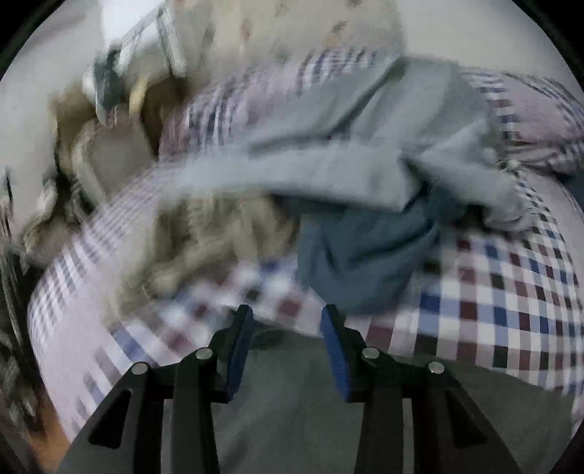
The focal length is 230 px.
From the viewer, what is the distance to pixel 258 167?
32.2 centimetres

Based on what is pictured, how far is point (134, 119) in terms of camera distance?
2.770ft

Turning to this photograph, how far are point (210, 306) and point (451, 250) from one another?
311mm

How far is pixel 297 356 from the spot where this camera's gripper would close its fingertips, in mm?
81

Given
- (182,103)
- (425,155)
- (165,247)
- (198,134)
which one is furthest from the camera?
(182,103)

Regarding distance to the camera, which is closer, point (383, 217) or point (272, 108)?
point (383, 217)

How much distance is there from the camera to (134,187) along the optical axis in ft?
2.125

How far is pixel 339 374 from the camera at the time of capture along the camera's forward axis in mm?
73

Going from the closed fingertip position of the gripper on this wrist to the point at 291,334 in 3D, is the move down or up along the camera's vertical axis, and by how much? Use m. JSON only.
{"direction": "down", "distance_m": 0.042}

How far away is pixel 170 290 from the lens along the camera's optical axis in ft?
0.898

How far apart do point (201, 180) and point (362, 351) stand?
0.444 metres

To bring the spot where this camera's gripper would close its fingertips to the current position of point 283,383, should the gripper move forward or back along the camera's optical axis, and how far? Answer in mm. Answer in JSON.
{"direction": "forward", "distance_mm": 38}

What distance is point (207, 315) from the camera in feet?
0.813

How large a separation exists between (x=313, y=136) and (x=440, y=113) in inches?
12.78

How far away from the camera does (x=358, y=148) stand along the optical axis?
283 millimetres

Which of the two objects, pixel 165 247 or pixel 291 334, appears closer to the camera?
pixel 291 334

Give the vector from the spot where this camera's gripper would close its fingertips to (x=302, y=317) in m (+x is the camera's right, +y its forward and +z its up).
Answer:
(0.013, 0.098, -0.031)

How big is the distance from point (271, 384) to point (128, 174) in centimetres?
125.5

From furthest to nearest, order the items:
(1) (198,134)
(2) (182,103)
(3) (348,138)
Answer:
(2) (182,103) → (1) (198,134) → (3) (348,138)

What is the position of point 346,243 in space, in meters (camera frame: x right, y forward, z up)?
(0.060, 0.228, 0.010)

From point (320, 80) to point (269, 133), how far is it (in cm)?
21.4

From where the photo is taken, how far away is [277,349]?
195mm

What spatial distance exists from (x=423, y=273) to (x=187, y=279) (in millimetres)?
301

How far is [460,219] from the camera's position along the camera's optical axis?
0.847 ft

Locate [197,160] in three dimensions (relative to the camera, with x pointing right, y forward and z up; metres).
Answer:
(-0.244, 0.533, 0.246)

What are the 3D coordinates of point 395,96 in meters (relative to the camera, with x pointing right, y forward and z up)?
(0.266, 0.413, 0.389)

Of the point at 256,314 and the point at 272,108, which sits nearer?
the point at 256,314
